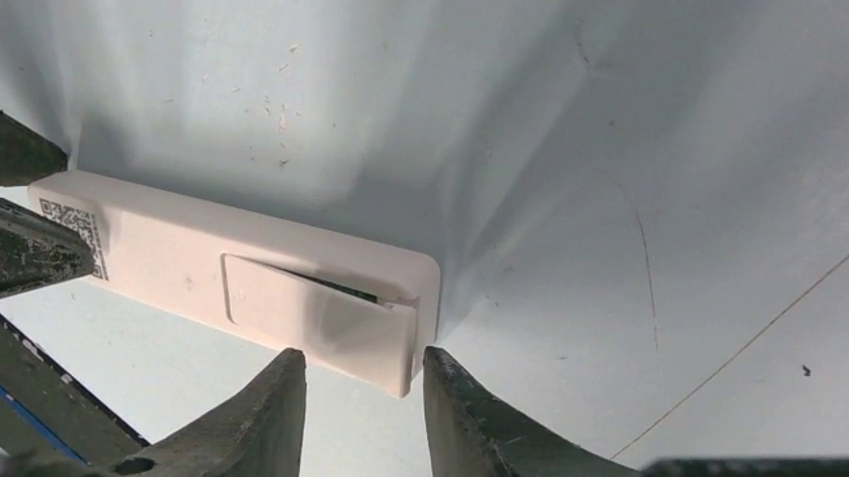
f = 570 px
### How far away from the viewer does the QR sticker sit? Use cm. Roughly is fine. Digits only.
19

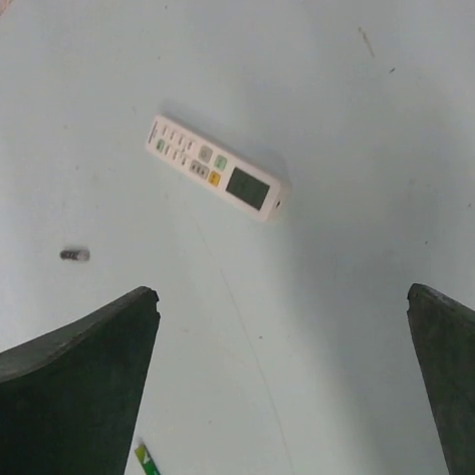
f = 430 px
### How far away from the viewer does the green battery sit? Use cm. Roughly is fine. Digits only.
43

